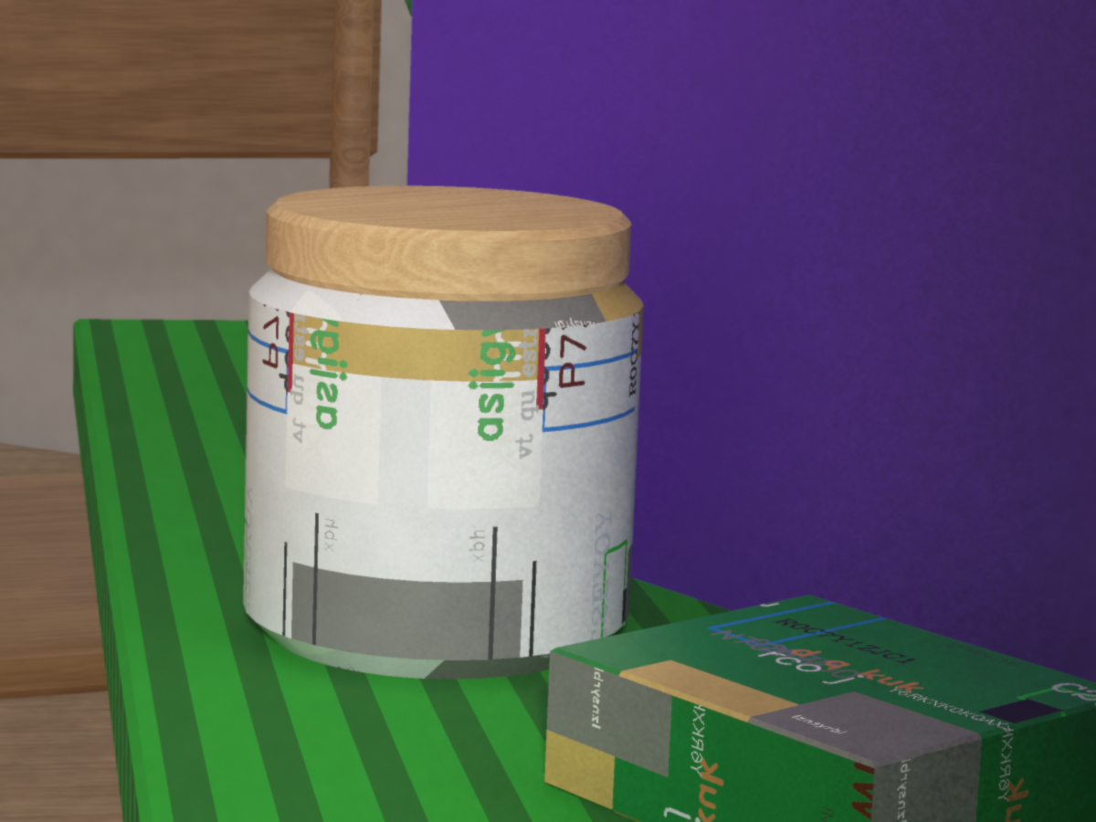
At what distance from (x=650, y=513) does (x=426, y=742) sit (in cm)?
14.1

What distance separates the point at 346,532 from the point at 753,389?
0.11 metres

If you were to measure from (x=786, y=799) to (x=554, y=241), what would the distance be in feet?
0.49

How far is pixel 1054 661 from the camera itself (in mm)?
584

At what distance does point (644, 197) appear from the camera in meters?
0.67

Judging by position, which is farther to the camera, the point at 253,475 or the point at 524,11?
the point at 524,11

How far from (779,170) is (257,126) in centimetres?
130.5

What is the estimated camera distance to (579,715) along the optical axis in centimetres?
51.9

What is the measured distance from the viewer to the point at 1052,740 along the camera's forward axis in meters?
0.49

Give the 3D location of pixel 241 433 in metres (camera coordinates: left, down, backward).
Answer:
(0.093, 0.007, -0.835)

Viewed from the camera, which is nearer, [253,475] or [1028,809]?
[1028,809]

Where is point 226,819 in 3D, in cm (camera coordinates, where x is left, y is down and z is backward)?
(5.9, 7.5, -50.3)

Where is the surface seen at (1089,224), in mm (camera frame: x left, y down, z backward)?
(-111, -38, -565)

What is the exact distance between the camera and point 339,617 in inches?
23.23

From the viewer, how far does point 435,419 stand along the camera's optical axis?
0.58 metres

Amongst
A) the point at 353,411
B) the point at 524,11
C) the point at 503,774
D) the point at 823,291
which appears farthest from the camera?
the point at 524,11

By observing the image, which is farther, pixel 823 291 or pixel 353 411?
pixel 823 291

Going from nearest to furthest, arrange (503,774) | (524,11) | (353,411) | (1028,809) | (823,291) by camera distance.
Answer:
1. (1028,809)
2. (503,774)
3. (353,411)
4. (823,291)
5. (524,11)

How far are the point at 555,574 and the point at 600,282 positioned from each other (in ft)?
0.21

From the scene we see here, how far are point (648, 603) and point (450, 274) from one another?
12.3 cm

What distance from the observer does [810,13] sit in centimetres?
61.9

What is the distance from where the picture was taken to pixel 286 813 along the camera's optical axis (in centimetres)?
50.8

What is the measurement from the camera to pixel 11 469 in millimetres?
3968
